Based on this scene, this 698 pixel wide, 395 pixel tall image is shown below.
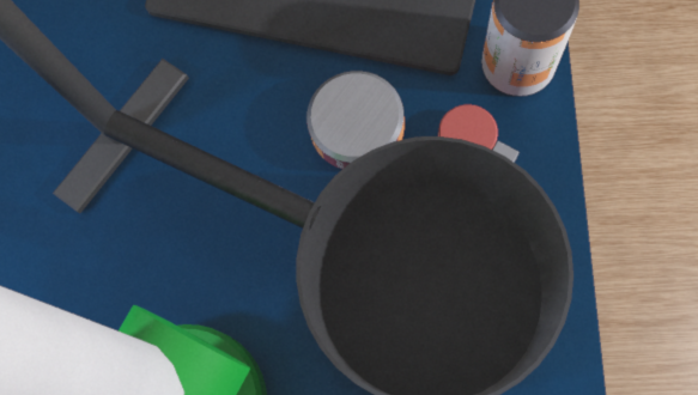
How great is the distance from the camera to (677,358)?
1.37 metres

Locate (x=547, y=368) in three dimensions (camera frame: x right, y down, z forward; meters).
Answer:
(0.164, 0.141, 0.705)

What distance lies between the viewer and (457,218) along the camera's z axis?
0.74 meters

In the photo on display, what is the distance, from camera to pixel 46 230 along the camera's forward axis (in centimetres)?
76.5

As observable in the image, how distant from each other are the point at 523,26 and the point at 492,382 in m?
0.29

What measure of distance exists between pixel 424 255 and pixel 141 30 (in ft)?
1.14

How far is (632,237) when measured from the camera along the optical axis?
1.43 meters

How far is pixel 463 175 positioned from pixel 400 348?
0.15 metres

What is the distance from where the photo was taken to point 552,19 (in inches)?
25.61

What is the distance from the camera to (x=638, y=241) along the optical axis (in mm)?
1425

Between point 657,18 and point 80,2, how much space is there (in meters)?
1.09

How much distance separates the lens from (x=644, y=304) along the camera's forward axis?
55.06 inches

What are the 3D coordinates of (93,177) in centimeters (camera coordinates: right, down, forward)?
(-23.1, -1.8, 76.2)

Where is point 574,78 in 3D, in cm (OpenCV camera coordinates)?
(40.0, -21.2, 150.5)

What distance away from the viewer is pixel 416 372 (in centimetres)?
70.7

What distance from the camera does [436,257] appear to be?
73.0 centimetres
